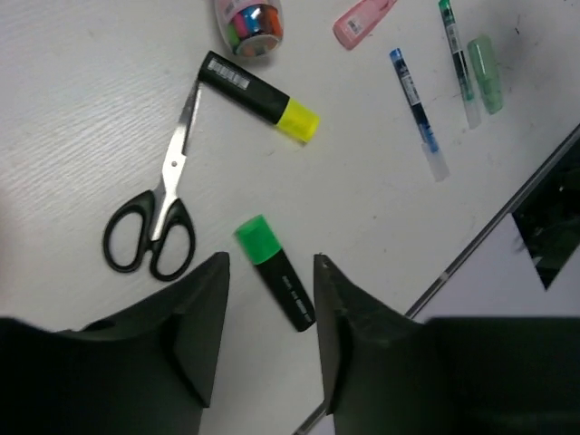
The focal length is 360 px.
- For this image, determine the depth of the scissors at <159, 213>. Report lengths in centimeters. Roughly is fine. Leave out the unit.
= 26
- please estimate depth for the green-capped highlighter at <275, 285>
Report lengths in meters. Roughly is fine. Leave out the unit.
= 0.29
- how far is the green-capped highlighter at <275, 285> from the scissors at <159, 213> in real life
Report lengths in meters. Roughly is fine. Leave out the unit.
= 0.11
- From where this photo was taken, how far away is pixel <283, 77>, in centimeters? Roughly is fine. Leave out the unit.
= 31
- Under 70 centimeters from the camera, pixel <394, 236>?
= yep
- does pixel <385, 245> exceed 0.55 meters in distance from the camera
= nope
